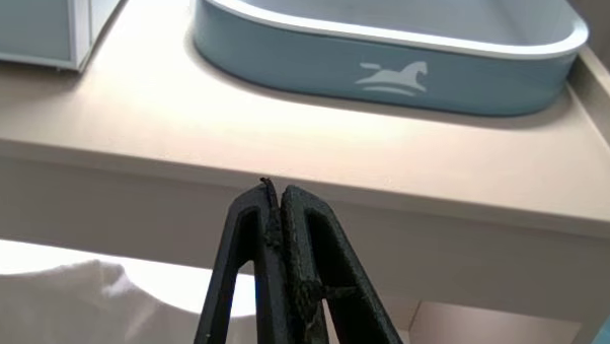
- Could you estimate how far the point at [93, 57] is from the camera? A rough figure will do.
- Approximately 553mm.
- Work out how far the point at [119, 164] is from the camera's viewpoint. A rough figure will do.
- The camera is 451mm from the point at [119, 164].
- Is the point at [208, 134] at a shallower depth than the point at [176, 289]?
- Yes.
